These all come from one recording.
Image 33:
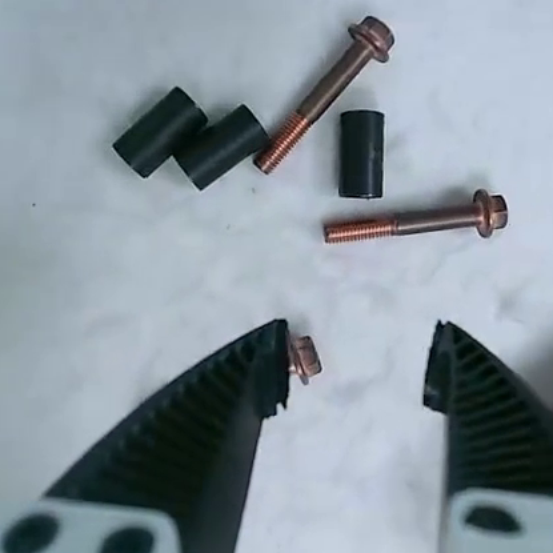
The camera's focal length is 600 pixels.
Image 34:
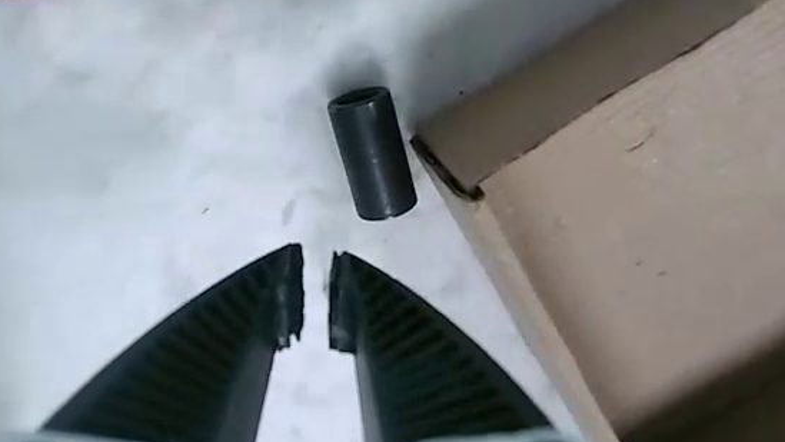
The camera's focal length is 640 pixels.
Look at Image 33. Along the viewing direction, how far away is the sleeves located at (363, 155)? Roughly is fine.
0.23 m
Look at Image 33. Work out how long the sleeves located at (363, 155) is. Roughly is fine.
0.03 m
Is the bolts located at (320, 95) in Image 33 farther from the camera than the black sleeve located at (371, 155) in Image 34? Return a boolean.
True
